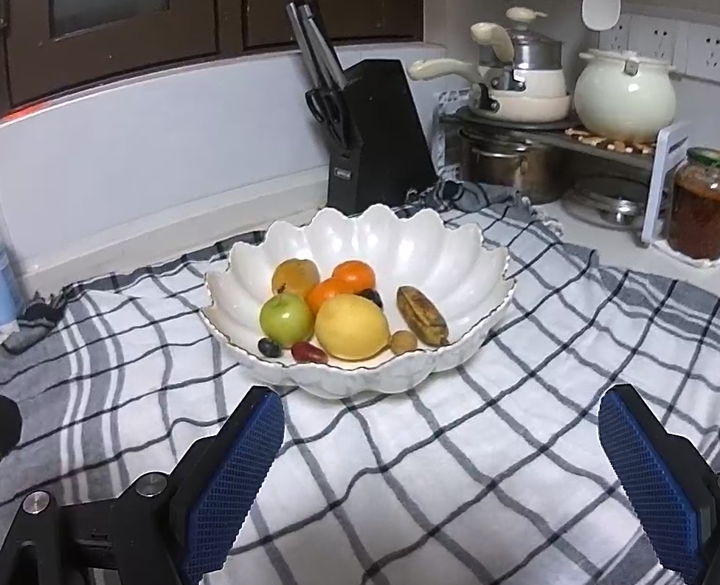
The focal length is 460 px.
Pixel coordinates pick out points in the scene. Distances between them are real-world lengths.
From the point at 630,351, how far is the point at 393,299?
0.246 metres

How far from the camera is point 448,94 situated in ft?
2.367

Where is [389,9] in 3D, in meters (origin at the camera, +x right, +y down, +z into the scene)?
(0.036, -0.517, 0.723)

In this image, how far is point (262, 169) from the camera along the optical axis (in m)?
0.676

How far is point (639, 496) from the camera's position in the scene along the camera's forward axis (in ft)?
0.250

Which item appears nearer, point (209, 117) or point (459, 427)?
point (459, 427)

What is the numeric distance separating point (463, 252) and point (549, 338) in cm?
13.0

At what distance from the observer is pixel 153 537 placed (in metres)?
0.065

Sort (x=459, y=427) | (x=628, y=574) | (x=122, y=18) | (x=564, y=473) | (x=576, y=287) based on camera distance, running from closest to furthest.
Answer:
1. (x=628, y=574)
2. (x=564, y=473)
3. (x=459, y=427)
4. (x=576, y=287)
5. (x=122, y=18)

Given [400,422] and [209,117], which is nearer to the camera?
[400,422]

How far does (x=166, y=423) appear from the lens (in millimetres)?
350

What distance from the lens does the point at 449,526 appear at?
0.844 feet

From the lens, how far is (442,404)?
1.149 feet

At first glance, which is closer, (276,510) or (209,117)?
(276,510)

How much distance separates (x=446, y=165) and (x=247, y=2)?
17.54 inches

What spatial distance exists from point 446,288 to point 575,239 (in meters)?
0.249

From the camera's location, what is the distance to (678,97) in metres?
0.544

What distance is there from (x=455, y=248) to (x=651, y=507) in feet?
1.379

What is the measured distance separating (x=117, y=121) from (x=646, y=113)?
0.725 m

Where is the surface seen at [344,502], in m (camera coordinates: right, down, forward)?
(-0.014, 0.139, 0.281)

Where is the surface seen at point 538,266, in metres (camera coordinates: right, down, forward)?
(0.209, -0.029, 0.504)

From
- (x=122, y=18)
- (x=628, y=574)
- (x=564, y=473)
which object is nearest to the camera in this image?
(x=628, y=574)

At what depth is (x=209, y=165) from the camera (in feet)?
2.057
